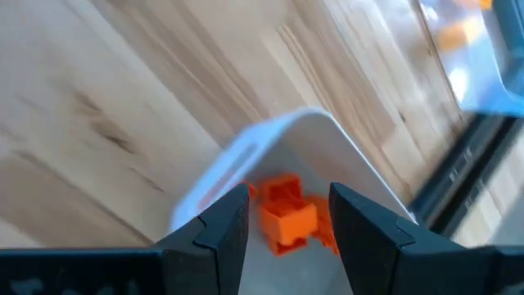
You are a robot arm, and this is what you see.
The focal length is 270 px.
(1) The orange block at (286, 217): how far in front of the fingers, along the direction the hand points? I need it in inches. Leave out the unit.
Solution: 2.5
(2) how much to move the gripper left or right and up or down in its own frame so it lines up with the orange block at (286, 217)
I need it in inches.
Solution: 0.1 right, 2.2 down
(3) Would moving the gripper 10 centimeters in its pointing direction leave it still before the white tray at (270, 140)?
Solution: nope
